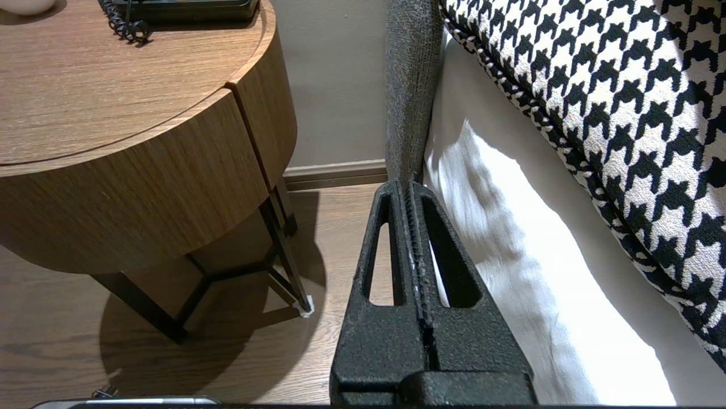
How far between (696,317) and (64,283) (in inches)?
43.04

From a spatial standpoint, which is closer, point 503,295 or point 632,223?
point 632,223

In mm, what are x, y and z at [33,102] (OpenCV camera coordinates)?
(-320, -100, 349)

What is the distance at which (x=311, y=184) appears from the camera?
1.071 m

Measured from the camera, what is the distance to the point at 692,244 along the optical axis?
165mm

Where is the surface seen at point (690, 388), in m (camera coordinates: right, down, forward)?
(0.181, 0.101, 0.200)

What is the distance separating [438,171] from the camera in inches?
17.83

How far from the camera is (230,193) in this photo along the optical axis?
39.8cm

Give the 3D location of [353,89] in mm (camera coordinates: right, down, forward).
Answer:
(-25, -268, 843)

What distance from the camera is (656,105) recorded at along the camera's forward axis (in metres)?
0.175

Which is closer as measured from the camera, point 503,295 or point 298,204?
point 503,295

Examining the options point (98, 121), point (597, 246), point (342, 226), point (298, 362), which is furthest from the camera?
point (342, 226)

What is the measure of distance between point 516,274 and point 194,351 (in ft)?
2.210

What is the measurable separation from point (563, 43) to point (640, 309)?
17.3cm

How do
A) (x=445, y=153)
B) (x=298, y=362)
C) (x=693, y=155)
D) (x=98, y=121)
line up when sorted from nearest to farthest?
(x=693, y=155)
(x=98, y=121)
(x=445, y=153)
(x=298, y=362)

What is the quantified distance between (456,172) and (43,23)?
537 mm

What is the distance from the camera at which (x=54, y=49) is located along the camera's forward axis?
0.412 metres

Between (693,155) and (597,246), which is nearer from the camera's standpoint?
(693,155)

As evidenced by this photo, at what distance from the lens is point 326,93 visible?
0.846 meters

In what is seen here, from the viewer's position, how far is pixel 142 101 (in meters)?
0.341

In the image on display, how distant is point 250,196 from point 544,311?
1.066ft

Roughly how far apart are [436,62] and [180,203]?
1.002 ft

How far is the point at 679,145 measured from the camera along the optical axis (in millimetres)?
166
